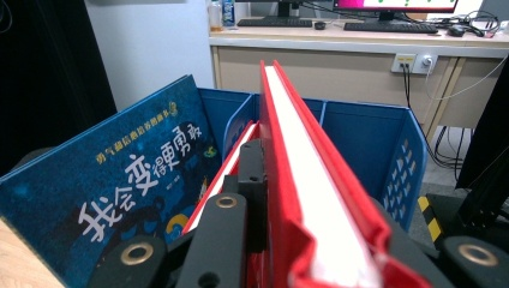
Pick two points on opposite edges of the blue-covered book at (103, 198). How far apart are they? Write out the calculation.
Real span ≈ 21.3 cm
Edges: (27, 241), (213, 139)
Apparent span = √((213 − 27)² + (241 − 139)²) = 212 px
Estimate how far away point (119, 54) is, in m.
1.58
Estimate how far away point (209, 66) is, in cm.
147.4
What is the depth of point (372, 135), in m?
0.28
